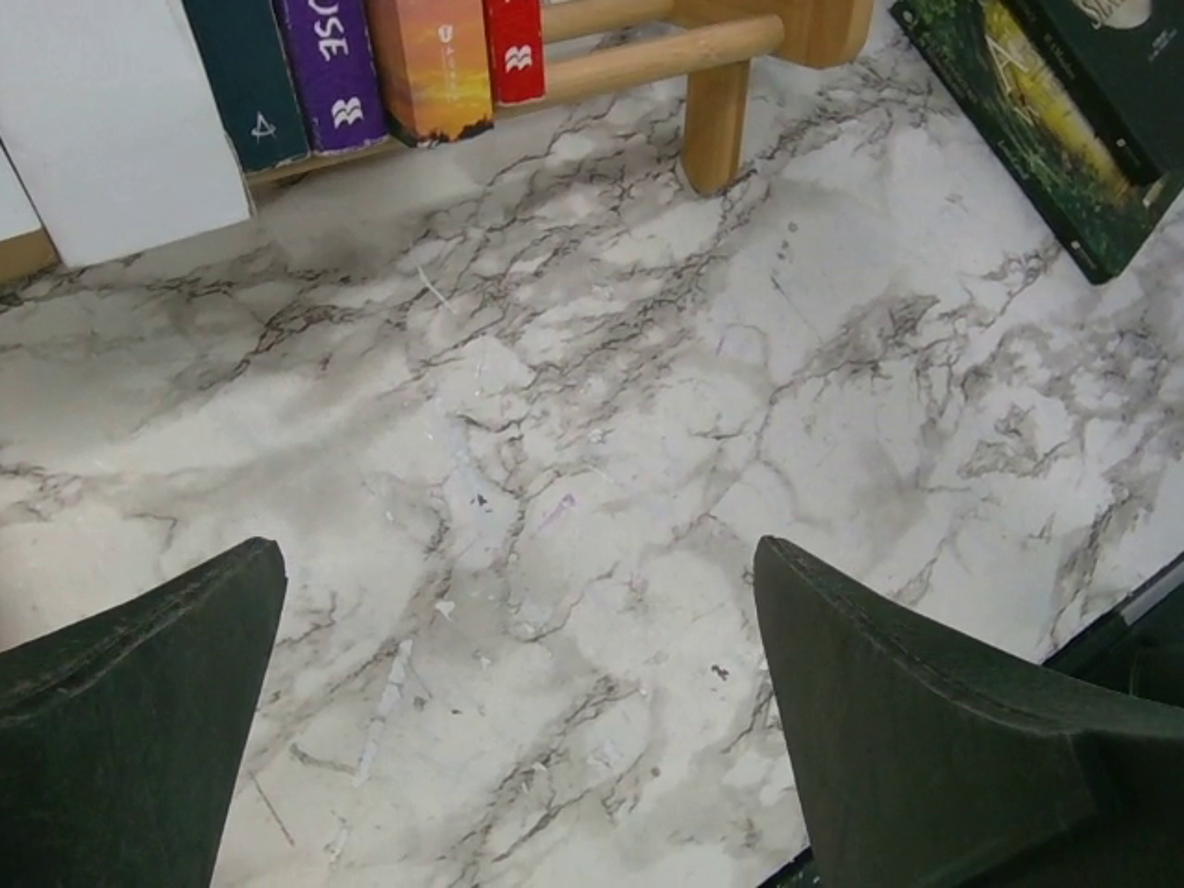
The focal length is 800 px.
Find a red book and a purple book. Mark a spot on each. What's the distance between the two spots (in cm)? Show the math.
Red book: pixel (517, 60), depth ≈ 23.6 cm
Purple book: pixel (348, 130), depth ≈ 21.6 cm
Gap in the image plane ≈ 5.3 cm
Depth gap = 23.6 − 21.6 = 2.0 cm
Straight-line distance = √(gap in the image plane² + depth gap²) = √(5.3² + 2.0²) = 5.7 cm
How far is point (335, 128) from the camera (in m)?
0.214
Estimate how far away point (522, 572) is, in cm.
34.0
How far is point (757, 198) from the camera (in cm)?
41.6
